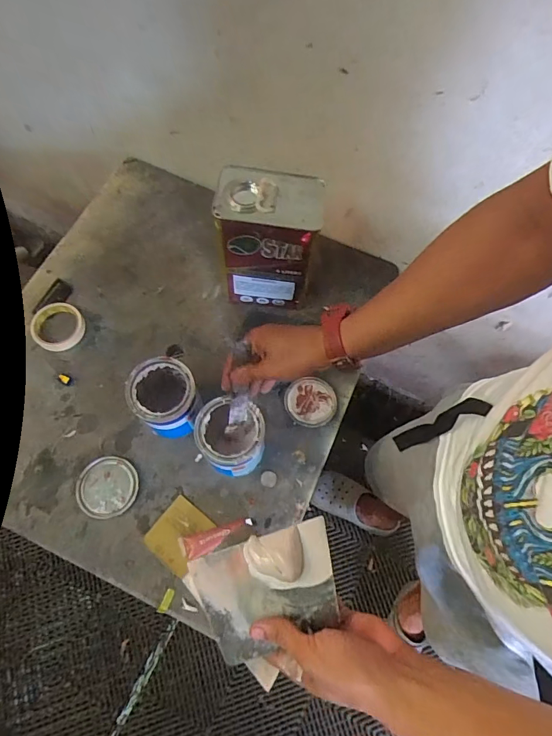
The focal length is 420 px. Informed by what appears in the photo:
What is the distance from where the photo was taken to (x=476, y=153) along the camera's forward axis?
2.108ft

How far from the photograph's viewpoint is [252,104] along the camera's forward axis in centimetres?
72.8

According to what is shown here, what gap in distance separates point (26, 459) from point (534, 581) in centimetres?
75.1

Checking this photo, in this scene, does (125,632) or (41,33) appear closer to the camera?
(41,33)

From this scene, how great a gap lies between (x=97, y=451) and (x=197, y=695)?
825mm

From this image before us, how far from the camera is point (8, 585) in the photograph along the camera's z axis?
121.3cm

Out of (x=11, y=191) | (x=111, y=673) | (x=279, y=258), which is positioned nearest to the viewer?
(x=279, y=258)

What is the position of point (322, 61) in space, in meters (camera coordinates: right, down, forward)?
(0.067, -0.442, 0.611)

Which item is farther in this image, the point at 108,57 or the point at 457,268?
the point at 108,57

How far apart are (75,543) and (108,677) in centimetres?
71.9

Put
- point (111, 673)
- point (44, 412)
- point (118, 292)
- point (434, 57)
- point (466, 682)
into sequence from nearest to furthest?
point (466, 682) < point (434, 57) < point (44, 412) < point (118, 292) < point (111, 673)

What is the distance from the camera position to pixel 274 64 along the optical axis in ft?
2.138

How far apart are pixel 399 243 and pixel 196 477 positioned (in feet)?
1.965

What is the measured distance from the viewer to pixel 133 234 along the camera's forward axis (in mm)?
900

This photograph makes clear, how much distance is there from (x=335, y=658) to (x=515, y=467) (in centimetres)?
21.2

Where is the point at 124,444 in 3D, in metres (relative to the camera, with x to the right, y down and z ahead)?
(-0.266, 0.134, 0.745)

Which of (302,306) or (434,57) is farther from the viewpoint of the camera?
(302,306)

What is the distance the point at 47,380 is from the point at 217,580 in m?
0.546

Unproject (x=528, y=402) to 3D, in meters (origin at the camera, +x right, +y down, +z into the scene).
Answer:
(0.197, 0.027, 0.332)

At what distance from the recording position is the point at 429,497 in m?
0.569

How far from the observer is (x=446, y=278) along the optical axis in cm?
38.7

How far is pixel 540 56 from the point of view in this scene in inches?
19.33

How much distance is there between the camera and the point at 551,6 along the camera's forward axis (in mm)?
441
